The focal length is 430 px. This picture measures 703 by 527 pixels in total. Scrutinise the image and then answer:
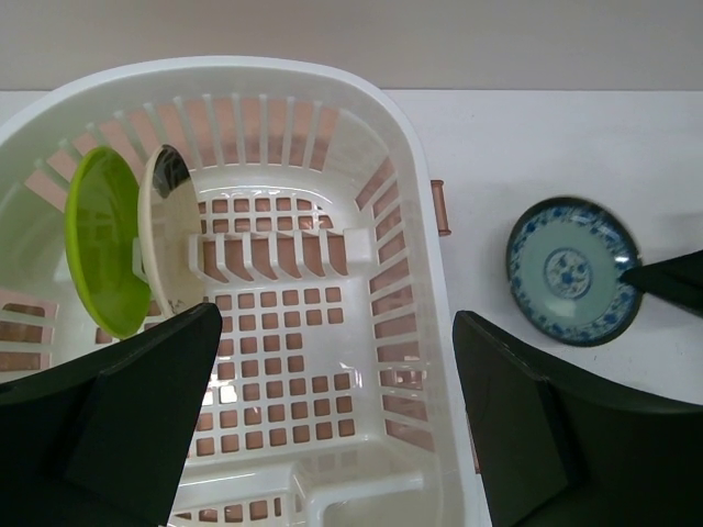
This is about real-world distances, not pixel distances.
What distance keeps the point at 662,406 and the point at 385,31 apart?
0.453 metres

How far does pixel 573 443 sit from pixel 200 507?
393 millimetres

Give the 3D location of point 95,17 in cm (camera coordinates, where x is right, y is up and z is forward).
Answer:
(-22.4, 21.9, 37.3)

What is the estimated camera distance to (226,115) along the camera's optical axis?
0.360 meters

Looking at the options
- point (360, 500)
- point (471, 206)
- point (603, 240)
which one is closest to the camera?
point (360, 500)

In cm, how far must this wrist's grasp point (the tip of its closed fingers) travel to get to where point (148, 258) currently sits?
18.2

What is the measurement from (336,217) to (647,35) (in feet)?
1.380

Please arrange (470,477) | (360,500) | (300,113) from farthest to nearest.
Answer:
(300,113)
(360,500)
(470,477)

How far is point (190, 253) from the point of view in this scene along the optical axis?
0.387m

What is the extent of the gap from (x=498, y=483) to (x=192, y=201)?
0.372 m

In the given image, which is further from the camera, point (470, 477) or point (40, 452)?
point (470, 477)

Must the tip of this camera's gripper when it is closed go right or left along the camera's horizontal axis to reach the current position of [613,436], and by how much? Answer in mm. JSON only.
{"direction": "right", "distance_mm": 42}

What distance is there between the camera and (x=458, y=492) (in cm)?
27.5

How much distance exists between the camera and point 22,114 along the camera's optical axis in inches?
10.87

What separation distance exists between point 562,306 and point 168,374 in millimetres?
407

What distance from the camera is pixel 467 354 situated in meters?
0.131

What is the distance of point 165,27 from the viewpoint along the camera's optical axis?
1.292 ft

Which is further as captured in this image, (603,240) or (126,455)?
(603,240)

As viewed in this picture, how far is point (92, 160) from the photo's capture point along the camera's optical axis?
30.0 cm

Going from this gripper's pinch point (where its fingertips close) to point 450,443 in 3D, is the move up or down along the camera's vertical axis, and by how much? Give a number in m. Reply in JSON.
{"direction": "down", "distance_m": 0.100}

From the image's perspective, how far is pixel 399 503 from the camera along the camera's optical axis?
318 millimetres

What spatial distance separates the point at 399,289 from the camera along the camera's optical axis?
35.8cm

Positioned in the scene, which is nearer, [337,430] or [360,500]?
[360,500]

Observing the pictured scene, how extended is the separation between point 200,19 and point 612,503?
454 millimetres

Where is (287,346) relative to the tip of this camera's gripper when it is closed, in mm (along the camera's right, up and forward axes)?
(-57, -61, 273)

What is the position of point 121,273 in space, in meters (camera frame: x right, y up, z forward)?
(-0.192, -0.005, 0.357)

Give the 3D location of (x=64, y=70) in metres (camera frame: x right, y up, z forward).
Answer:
(-0.288, 0.197, 0.428)
